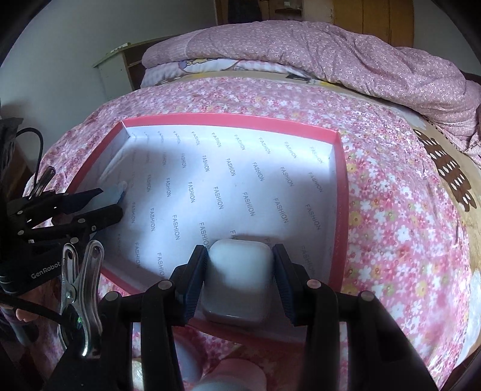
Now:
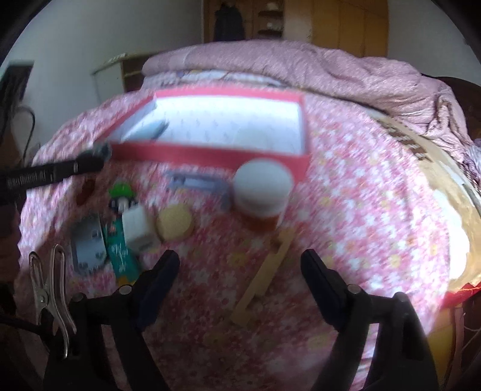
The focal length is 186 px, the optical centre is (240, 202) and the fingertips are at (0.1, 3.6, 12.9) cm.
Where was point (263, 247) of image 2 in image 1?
out of view
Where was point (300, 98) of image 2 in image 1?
[336, 137]
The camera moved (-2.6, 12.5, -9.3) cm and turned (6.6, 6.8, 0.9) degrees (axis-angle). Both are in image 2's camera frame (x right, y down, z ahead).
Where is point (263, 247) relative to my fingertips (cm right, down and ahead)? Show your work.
Match in image 1: out of view, so can't triangulate
Depth by eye ≈ 13.8 cm
Right of the camera = (x - centre x) × depth / focal length = (263 - 240) × 13.8 / 186 = 1.7 cm
Down from the camera = (y - centre y) × depth / focal length = (247 - 202) × 13.8 / 186 = 3.3 cm
Offset = (right, down, depth) - fingertips = (1.7, 3.3, 13.8) - (0.1, 3.6, 12.9) = (1.6, -0.3, 0.9) cm
Between the fingers? maybe
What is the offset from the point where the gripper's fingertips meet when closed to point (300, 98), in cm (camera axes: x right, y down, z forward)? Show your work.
Match in image 1: (336, 137)
Lens distortion: too large to triangulate
Depth by eye ≈ 25.6 cm
Right of the camera ≈ 9.7 cm
Down from the camera ≈ -16.8 cm
Offset = (right, down, depth) - fingertips = (9.7, -16.8, 25.6) - (0.1, 3.6, 12.9) = (9.6, -20.4, 12.7) cm
Between the fingers? no
